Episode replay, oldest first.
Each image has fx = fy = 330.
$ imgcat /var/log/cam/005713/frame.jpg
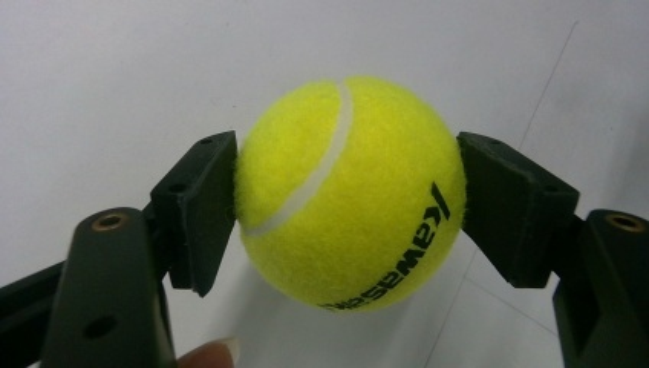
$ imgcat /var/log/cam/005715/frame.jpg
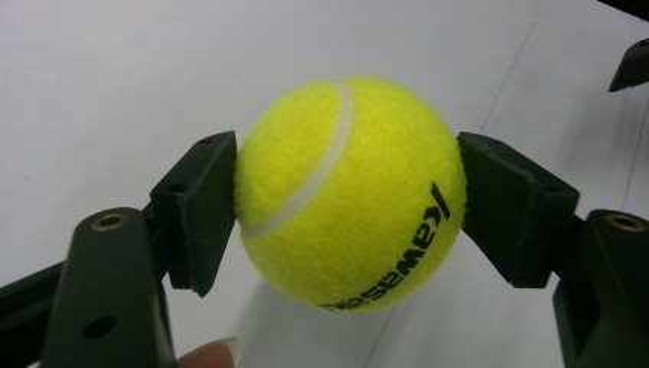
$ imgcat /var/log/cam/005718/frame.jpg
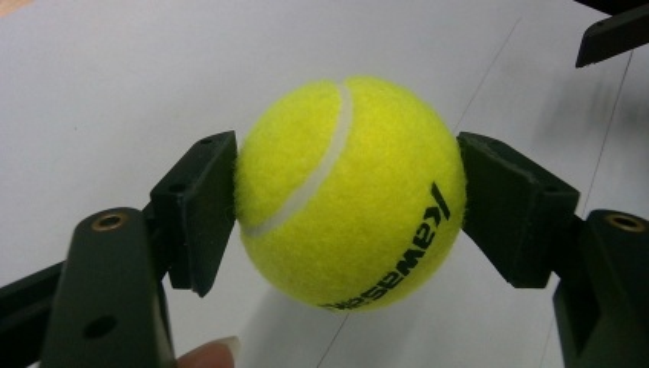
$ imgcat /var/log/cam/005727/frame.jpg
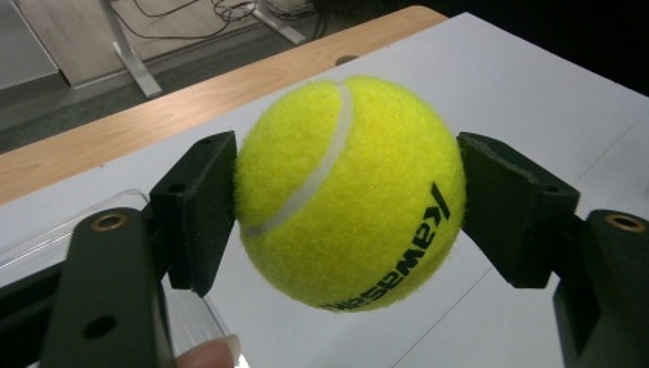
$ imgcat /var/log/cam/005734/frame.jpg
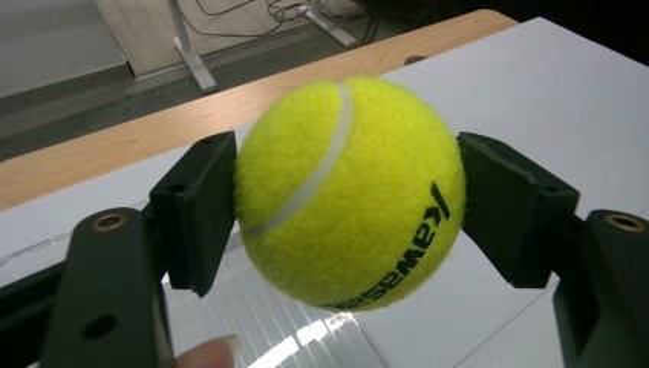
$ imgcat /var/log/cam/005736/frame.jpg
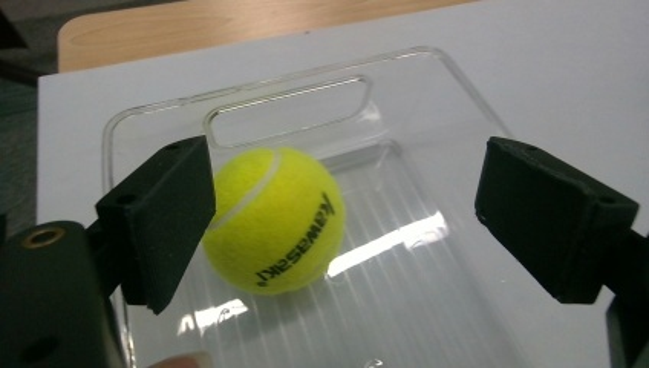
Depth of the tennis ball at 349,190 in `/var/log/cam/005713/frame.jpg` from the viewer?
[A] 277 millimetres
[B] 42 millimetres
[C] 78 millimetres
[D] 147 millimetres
C
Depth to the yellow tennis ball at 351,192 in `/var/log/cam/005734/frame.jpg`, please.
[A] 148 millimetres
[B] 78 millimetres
B
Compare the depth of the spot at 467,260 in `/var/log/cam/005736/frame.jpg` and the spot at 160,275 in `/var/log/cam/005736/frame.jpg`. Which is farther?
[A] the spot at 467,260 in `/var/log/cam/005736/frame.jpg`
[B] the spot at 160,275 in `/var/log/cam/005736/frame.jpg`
A
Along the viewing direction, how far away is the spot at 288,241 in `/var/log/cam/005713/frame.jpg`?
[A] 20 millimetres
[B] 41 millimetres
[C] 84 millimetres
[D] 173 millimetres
C
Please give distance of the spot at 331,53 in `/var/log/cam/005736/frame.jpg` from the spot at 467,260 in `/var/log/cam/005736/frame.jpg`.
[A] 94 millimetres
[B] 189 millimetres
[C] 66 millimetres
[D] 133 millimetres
B
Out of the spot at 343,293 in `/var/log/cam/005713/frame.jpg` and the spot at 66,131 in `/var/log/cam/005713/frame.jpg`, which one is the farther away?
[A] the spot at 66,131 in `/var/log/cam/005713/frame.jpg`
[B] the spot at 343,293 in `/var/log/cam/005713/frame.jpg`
A
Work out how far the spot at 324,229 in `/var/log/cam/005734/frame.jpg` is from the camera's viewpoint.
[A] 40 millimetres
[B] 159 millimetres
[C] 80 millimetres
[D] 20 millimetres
C
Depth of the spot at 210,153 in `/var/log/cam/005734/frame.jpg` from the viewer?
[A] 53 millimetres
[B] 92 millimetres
B
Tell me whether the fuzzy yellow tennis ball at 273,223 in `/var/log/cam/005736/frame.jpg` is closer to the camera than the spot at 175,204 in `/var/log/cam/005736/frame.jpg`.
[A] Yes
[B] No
B
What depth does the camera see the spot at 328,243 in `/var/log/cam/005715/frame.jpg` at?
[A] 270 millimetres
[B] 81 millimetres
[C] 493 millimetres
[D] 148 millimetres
B
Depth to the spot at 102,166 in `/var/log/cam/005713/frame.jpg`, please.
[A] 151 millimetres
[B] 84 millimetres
A
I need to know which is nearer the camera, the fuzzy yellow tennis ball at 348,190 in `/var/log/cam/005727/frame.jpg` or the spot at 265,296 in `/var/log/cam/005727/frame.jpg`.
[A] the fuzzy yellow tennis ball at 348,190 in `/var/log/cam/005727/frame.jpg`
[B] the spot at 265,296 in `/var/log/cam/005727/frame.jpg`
A
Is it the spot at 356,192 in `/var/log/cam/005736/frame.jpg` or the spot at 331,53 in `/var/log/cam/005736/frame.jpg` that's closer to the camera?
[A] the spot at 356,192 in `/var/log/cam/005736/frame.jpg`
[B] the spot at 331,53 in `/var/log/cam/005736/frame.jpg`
A
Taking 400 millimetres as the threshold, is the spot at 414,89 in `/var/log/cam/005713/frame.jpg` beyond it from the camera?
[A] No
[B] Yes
A
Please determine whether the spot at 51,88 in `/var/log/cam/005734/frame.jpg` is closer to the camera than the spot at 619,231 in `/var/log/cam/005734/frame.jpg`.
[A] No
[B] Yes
A
